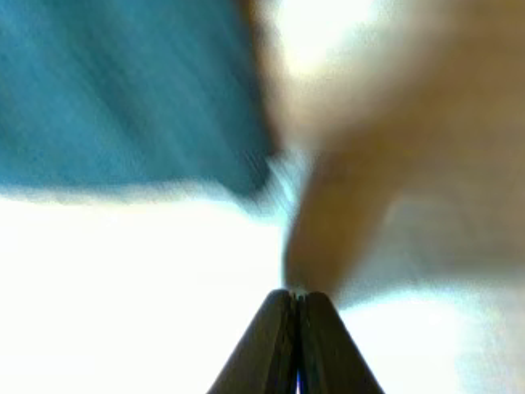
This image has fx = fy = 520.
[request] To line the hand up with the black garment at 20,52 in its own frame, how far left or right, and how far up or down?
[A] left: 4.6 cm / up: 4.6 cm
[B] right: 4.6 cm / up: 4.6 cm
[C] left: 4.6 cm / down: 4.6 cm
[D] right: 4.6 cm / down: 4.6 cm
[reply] A
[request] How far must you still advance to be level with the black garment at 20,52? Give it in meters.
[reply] 0.013 m
